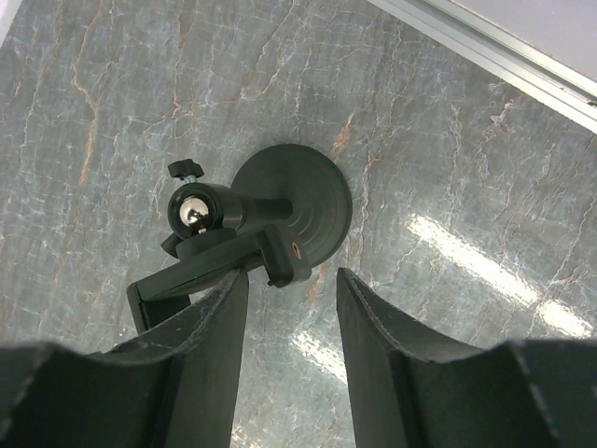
Of the point at x=517, y=384 and the point at x=549, y=234, the one nearer the lens is the point at x=517, y=384.
From the lens, the point at x=475, y=224 is about 29.8 cm away.
Looking through the camera, the point at x=290, y=309 is about 33.6 cm away.
The picture puts the point at x=381, y=407 at a depth of 7.2 cm.
Of the point at x=206, y=427 and the point at x=410, y=269, the lower depth value goes to the point at x=206, y=427.
Between the point at x=410, y=269 and the point at x=381, y=407, the distance is 25.3 cm.
The real-world distance between the point at x=206, y=427 and the point at x=517, y=384 is approximately 6.7 cm.
